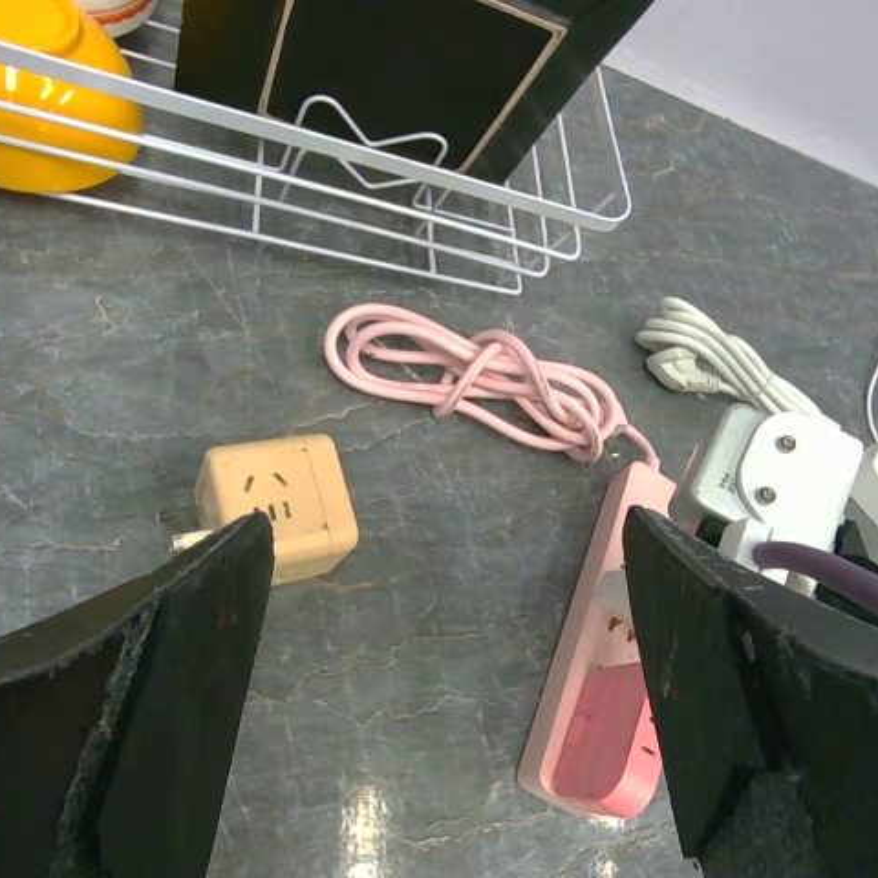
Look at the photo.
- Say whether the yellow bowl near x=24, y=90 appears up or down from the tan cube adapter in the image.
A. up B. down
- A
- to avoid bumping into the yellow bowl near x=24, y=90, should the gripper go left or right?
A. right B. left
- A
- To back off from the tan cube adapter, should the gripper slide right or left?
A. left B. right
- B
